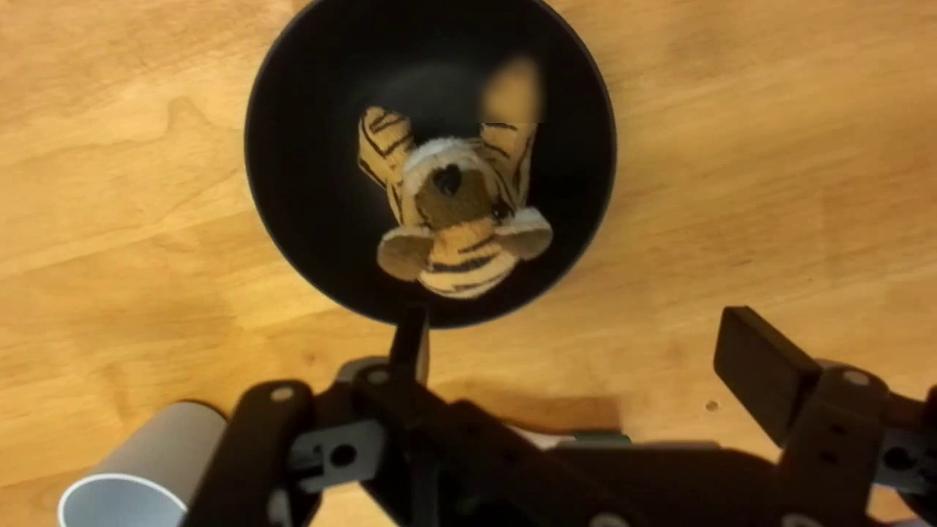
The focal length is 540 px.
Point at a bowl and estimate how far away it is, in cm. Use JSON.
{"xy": [401, 55], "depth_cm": 28.3}
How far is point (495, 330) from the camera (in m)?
0.357
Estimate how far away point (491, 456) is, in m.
0.084
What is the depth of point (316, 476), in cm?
11.2
